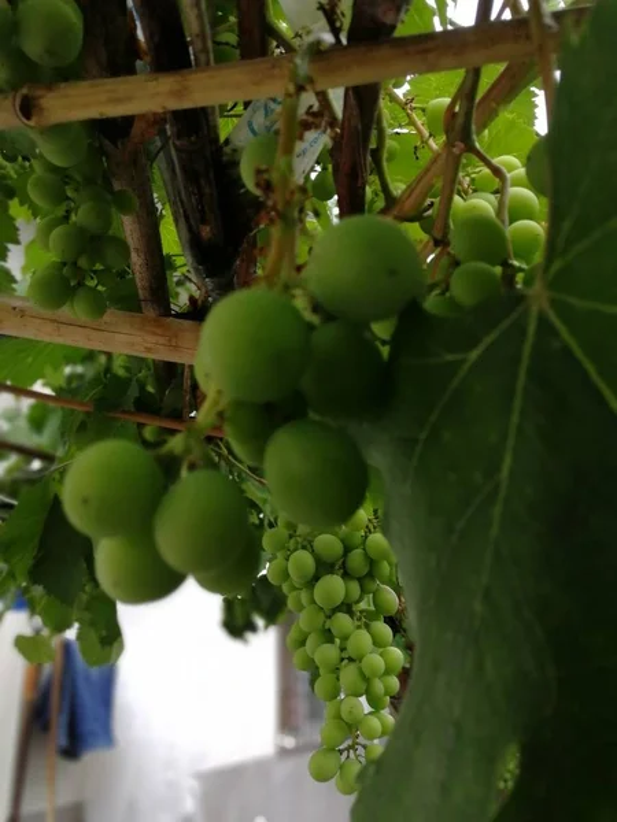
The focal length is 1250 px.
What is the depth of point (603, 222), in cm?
51.4
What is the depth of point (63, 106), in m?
0.593
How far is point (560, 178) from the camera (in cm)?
51.7
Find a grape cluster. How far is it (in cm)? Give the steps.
Position in the image: (342, 634)
Edges: (331, 530), (355, 791)
Size in pixels = √((355 - 331)² + (791 - 530)²) = 262 px
Physical size ≈ 17.0 cm
Distance = focal length × physical size / size in pixels = 1250 × 17.0 / 262 = 81.1 cm
